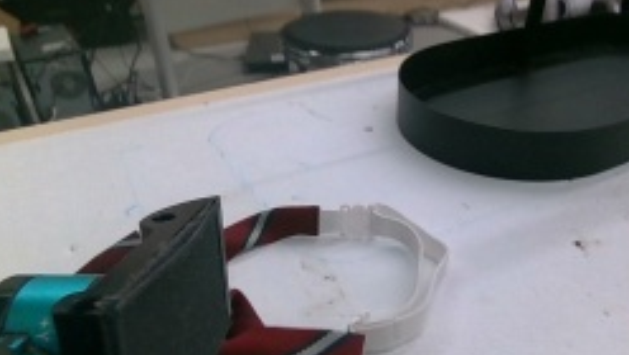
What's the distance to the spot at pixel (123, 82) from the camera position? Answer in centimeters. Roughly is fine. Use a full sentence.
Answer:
Looking through the camera, the spot at pixel (123, 82) is about 219cm away.
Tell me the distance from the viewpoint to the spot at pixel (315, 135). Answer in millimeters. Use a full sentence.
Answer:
The spot at pixel (315, 135) has a depth from the camera of 351mm.
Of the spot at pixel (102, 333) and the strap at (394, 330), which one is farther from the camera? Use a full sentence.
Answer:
Comparing the spot at pixel (102, 333) and the strap at (394, 330), the more distant object is the strap at (394, 330).
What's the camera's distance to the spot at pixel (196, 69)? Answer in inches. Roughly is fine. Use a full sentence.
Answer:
The spot at pixel (196, 69) sits 94in from the camera.
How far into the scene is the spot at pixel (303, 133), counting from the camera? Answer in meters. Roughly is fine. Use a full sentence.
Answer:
The camera sees the spot at pixel (303, 133) at a depth of 0.36m.
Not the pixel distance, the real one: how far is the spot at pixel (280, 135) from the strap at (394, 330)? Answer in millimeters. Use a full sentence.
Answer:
The real-world distance between the spot at pixel (280, 135) and the strap at (394, 330) is approximately 181mm.
